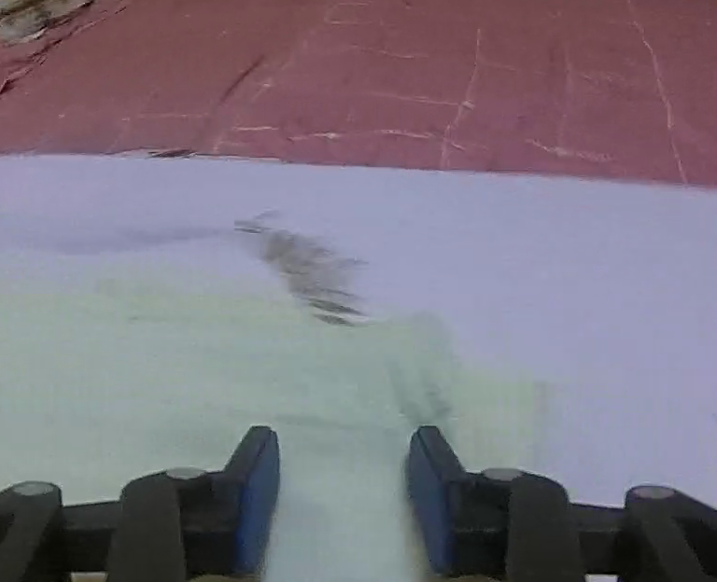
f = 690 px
### Along the viewing direction, how far away is the point at (x=372, y=488), in cm? Use a full sentence.
Judging by eye, the point at (x=372, y=488) is 14.5 cm from the camera.

### Along the viewing direction, how far away is the point at (x=616, y=109), in cm? Use a full sentence.
Judging by eye, the point at (x=616, y=109) is 86.1 cm from the camera.

### Along the viewing direction, how far away is the point at (x=204, y=214), in cm? Use a full sentence.
Judging by eye, the point at (x=204, y=214) is 25.0 cm from the camera.

### Along the viewing direction, how far away is the point at (x=44, y=62), in cm? Use a full sentence.
Judging by eye, the point at (x=44, y=62) is 130.1 cm from the camera.

### Along the viewing direction, how far away is the point at (x=372, y=123), in cm? Use a full sentence.
Judging by eye, the point at (x=372, y=123) is 85.2 cm from the camera.

### Along the viewing direction, how far away is the point at (x=224, y=496), in cm? Use a full sentence.
Judging by eye, the point at (x=224, y=496) is 10.0 cm from the camera.

